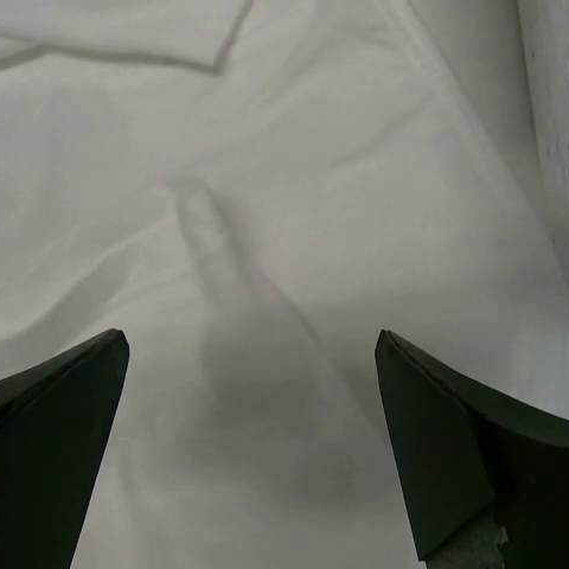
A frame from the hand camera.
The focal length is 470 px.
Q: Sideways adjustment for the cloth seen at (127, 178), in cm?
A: 6.2 centimeters left
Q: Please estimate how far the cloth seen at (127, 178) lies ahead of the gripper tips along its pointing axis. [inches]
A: 3.9 inches
